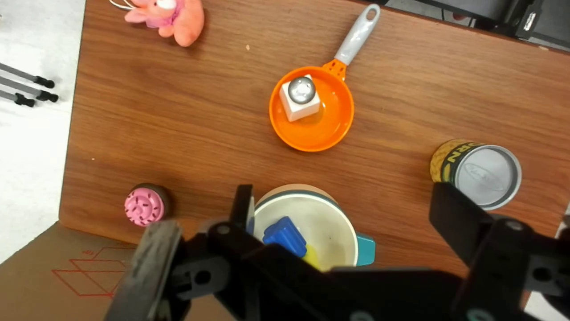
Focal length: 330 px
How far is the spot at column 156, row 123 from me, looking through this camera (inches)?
Depth: 15.0 in.
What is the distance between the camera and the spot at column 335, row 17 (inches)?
Somewhere near 14.0 in.
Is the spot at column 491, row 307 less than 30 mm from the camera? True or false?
False
